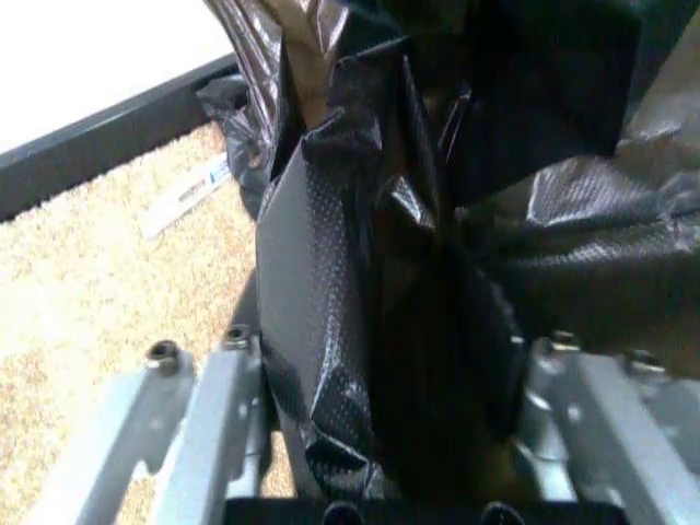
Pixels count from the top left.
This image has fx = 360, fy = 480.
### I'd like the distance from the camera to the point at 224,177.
350 millimetres

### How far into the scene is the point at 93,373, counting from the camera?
288 millimetres

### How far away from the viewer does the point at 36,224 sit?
312 millimetres

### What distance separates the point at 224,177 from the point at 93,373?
170 millimetres

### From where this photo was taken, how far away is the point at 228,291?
323 millimetres

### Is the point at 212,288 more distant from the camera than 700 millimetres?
No

